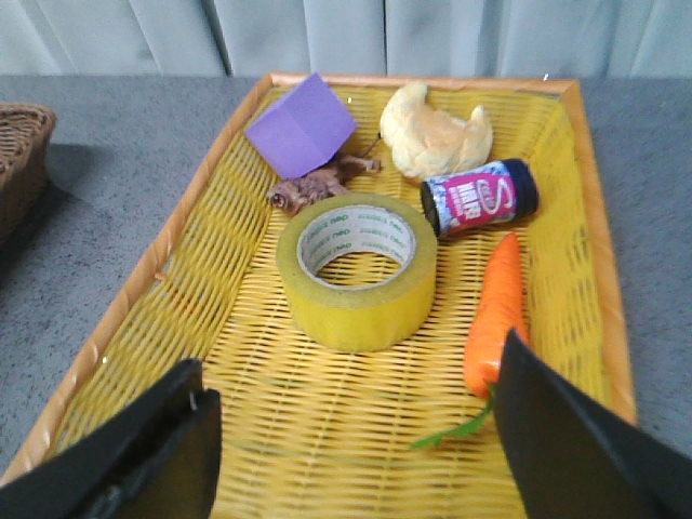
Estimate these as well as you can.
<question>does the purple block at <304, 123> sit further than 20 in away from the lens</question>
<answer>no</answer>
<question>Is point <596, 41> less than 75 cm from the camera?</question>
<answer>yes</answer>
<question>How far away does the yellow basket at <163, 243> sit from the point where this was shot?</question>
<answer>Somewhere near 379 mm.</answer>
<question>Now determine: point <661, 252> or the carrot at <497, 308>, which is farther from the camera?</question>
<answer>I'd go with point <661, 252>.</answer>
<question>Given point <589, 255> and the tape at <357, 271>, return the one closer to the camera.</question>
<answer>It looks like point <589, 255> is nearer.</answer>
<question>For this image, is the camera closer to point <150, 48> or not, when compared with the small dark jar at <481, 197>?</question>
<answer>no</answer>
